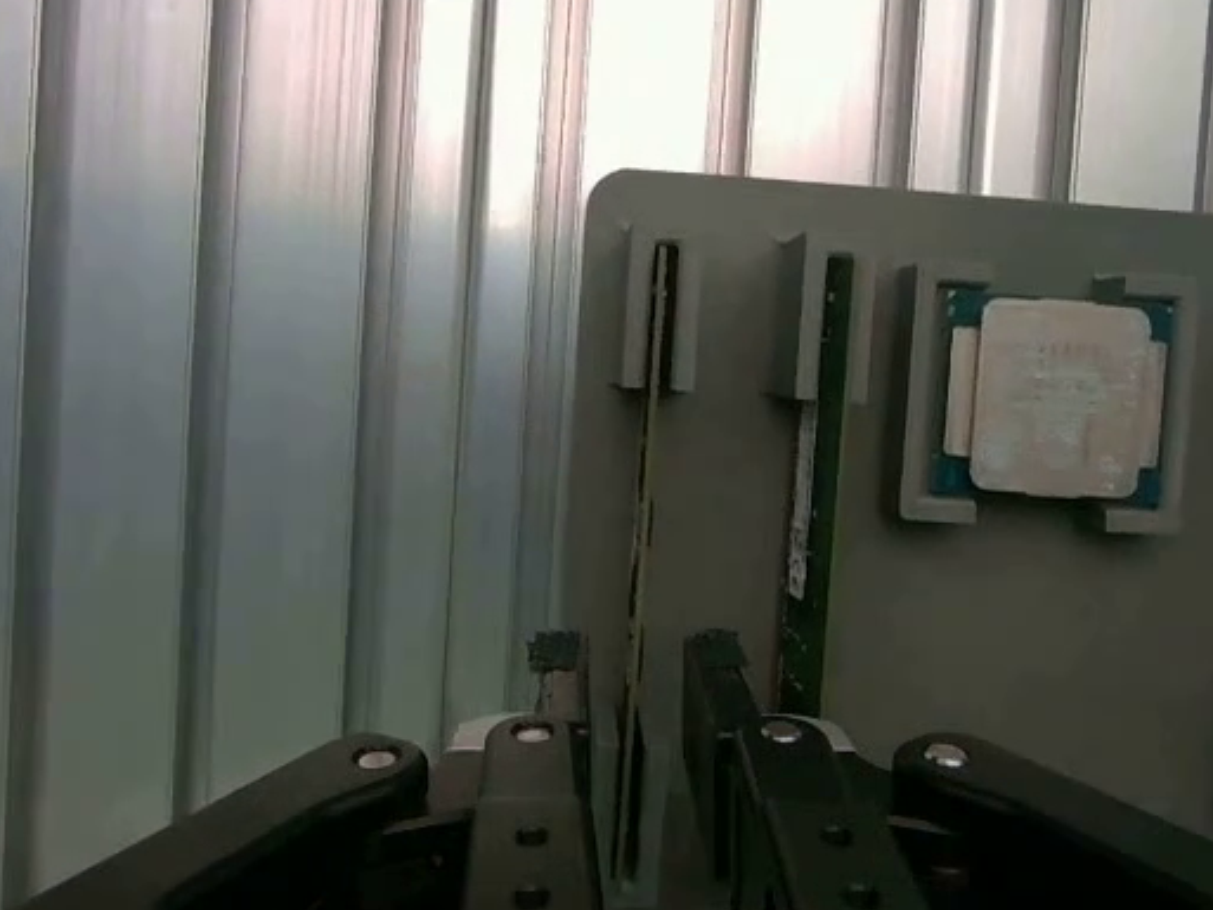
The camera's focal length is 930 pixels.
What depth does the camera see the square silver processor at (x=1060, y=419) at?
That's 204 millimetres.
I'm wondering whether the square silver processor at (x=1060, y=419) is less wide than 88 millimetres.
yes
